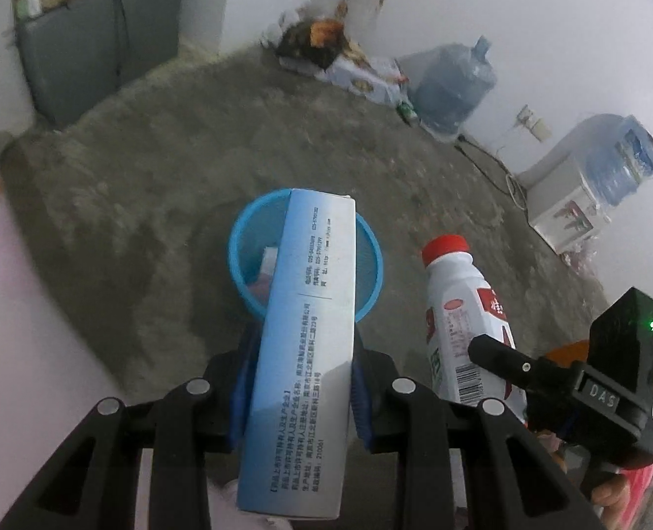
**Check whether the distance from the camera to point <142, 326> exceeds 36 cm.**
yep

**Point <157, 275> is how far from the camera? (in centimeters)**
58.5 cm

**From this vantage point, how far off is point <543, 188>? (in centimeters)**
116.4 cm

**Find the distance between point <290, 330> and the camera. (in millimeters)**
110 mm

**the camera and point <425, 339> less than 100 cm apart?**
yep

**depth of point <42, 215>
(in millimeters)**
513 mm

